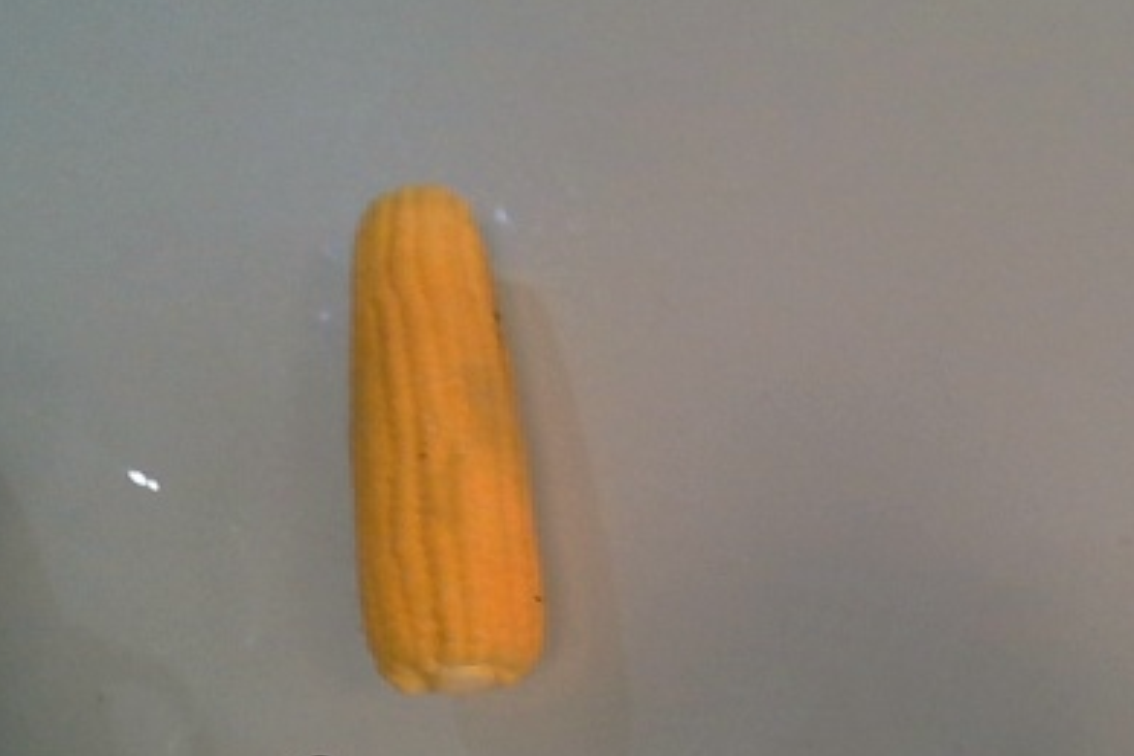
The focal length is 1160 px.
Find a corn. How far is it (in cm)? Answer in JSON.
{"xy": [443, 440], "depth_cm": 32.0}
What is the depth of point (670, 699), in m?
0.346
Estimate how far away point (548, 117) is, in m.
0.406
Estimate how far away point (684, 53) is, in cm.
40.8
